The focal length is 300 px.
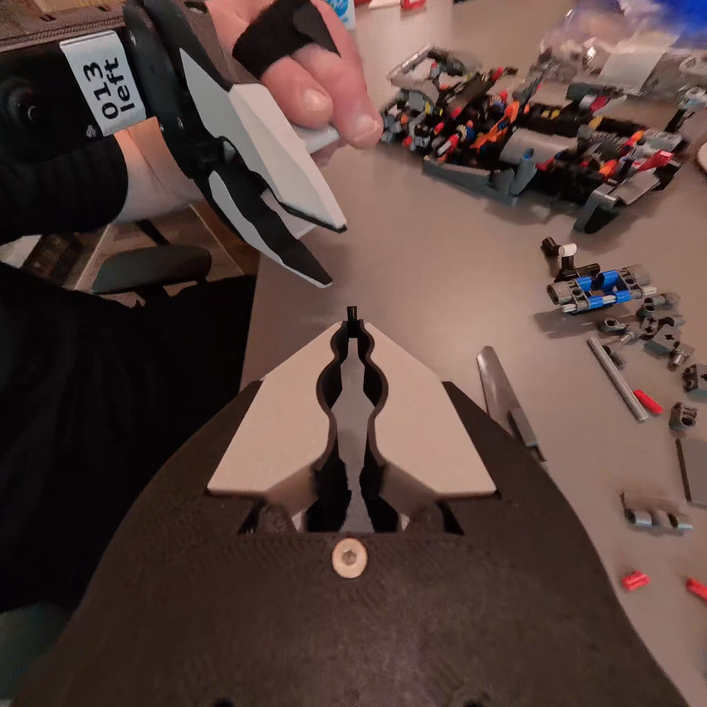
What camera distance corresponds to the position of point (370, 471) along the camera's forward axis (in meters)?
0.080

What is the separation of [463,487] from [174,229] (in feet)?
6.507

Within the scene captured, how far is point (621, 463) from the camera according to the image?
16.5 centimetres

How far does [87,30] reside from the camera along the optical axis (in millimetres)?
142

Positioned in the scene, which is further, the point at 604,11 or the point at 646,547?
the point at 604,11

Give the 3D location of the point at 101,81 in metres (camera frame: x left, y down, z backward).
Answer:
(0.130, -0.141, -0.153)

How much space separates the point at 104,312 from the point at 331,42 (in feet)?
1.128

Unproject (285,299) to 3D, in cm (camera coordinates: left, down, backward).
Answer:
(6.1, -4.8, -26.6)

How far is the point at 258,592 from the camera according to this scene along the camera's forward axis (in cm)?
4.5

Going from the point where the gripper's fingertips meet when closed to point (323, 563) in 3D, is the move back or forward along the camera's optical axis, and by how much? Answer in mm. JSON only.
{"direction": "back", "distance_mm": 104}

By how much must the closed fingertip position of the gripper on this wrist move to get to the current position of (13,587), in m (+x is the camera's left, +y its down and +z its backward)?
(0.260, 0.193, -0.073)

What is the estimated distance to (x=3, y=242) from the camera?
0.933 feet

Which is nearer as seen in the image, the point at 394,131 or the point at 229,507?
the point at 229,507

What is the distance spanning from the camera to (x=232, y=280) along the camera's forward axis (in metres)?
0.479

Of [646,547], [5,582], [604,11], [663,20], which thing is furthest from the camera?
[604,11]

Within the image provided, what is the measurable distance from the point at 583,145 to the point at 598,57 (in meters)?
0.155

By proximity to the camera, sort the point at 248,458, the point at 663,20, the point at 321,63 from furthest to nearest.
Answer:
1. the point at 663,20
2. the point at 321,63
3. the point at 248,458

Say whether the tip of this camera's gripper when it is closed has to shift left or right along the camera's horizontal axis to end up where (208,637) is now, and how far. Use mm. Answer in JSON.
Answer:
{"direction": "left", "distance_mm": 21}

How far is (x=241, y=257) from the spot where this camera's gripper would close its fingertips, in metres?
0.763

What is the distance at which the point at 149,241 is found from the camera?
170.4 cm

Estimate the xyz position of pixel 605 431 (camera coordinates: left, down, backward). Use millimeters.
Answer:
(-147, 46, -173)

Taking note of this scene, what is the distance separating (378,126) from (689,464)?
0.763 feet

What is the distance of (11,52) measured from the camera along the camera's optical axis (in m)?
0.124

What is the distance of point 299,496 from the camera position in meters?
0.069

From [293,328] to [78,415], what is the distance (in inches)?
7.94

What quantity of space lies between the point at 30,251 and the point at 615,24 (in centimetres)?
214.4

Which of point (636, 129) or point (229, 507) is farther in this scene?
point (636, 129)
